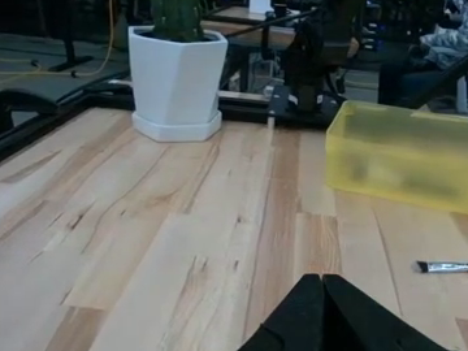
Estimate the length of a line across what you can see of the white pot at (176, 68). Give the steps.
Physical size ~ 13.3 cm
Opposite edges: (178, 43), (178, 141)
Size in pixels = 141 - 43 = 98 px
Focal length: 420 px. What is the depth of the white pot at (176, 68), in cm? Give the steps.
Distance from the camera = focal length * physical size / size in pixels = 420 * 13.3 / 98 = 57.0 cm
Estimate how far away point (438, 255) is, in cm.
41.5
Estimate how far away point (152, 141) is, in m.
0.605
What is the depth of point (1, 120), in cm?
59.6
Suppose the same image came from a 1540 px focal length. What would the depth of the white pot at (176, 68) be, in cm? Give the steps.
Distance from the camera = focal length * physical size / size in pixels = 1540 * 13.3 / 98 = 209.0 cm
